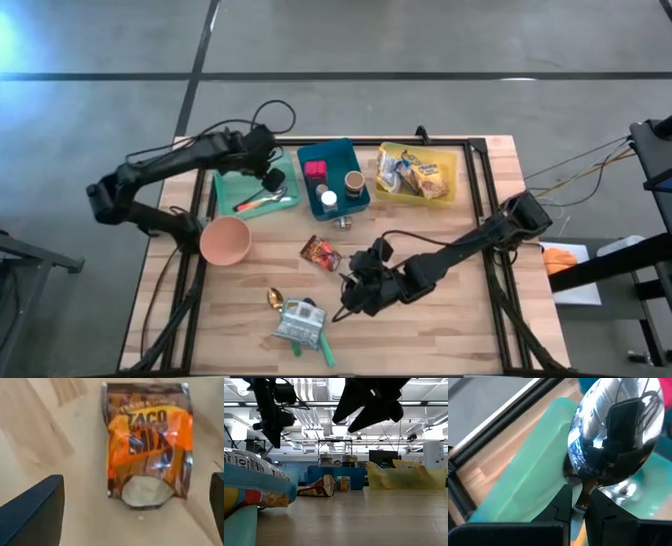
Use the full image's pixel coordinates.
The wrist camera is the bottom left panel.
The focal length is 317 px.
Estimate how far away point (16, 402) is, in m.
0.290
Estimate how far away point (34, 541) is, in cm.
7.6
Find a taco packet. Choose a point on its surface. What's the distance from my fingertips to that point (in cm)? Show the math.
Where the fingertips would meet: pixel (146, 491), depth ≈ 10.9 cm
Taco packet: pixel (146, 441), depth ≈ 23.9 cm
Ahead = object depth − fingertip depth = 23.9 − 10.9 = 13.0 cm
Right of the fingertips ≈ 1.3 cm
Down from the fingertips ≈ -1.5 cm
Distance = √(ahead² + right² + down²) = √(13.0² + 1.3² + (-1.5)²) = 13.2 cm
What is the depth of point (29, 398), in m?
0.292
